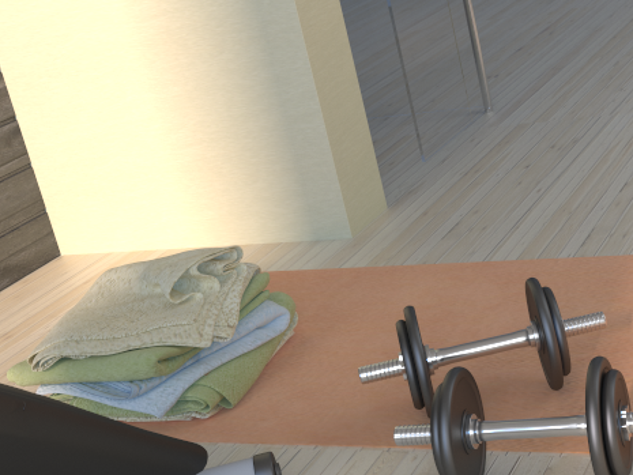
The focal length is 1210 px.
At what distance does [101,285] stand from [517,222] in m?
0.90

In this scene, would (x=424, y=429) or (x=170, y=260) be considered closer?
(x=424, y=429)

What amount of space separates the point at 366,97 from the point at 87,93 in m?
1.11

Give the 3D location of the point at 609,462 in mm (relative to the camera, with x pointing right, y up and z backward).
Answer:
(366, -281, -1488)

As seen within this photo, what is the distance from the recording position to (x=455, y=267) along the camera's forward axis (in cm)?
245

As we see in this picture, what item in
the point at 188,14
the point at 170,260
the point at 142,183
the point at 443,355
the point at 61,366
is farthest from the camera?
the point at 142,183

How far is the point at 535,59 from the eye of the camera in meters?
4.22

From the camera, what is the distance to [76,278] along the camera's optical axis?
302cm

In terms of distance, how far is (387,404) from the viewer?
1.94 m

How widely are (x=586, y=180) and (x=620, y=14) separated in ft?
6.85

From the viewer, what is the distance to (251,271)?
7.35 ft

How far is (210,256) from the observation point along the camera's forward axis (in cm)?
217

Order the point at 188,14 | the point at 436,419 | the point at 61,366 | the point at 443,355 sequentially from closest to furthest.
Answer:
1. the point at 436,419
2. the point at 443,355
3. the point at 61,366
4. the point at 188,14

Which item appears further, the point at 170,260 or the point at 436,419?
the point at 170,260

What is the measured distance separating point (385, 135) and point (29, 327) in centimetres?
135

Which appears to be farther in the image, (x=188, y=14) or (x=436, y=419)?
(x=188, y=14)

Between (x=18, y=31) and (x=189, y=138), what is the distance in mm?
520

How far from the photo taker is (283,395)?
2070 mm

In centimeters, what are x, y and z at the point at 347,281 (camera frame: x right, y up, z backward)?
(7, -9, -253)

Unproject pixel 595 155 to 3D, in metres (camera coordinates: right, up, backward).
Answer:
(0.69, 0.20, -2.96)

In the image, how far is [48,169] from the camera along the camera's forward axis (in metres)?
3.15

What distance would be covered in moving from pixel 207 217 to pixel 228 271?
2.63 ft

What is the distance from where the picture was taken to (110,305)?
7.35 ft
